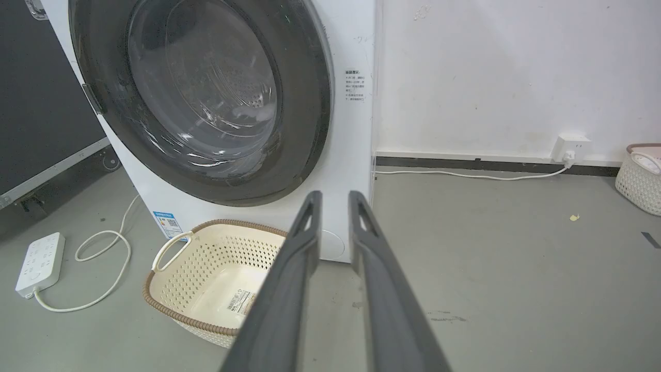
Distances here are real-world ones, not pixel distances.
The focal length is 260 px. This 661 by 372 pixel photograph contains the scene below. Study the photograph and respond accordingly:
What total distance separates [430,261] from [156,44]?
0.792 metres

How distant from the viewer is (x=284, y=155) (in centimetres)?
44.1

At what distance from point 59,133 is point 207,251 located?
0.899 meters

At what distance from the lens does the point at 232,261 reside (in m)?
0.693

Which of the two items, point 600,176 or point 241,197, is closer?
point 241,197

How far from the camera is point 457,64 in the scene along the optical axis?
2.716 feet

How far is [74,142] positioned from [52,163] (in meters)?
0.122

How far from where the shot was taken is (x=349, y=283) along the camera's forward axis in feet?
2.116

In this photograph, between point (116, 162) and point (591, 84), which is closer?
point (591, 84)

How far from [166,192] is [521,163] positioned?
1.200 metres

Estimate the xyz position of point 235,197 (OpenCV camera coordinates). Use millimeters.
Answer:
(-196, 28, 533)

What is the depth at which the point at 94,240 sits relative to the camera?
83.6cm

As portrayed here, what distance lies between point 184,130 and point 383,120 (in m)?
0.695

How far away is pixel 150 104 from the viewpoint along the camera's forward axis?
51.2cm

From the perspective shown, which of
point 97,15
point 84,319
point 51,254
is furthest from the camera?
point 51,254

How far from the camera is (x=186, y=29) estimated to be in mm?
426

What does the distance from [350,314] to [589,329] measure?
513mm

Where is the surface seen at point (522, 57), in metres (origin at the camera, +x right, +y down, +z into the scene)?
(0.616, -0.403, 0.776)

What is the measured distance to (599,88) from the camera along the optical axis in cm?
77.3

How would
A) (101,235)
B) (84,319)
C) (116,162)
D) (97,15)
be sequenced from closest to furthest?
(97,15), (84,319), (101,235), (116,162)

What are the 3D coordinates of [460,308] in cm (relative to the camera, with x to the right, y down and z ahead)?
(30.5, 28.7, 57.2)

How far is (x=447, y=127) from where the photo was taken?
945 mm

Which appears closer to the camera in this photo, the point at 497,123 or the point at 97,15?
the point at 97,15
